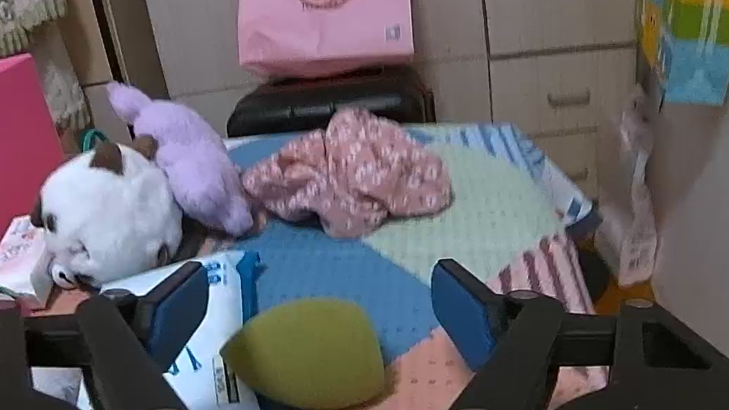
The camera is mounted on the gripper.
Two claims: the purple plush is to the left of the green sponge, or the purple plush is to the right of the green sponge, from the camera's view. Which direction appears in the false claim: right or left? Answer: right
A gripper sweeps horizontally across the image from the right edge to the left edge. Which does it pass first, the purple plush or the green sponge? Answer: the green sponge
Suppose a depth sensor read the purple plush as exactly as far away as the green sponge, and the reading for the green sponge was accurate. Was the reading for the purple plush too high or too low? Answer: too low
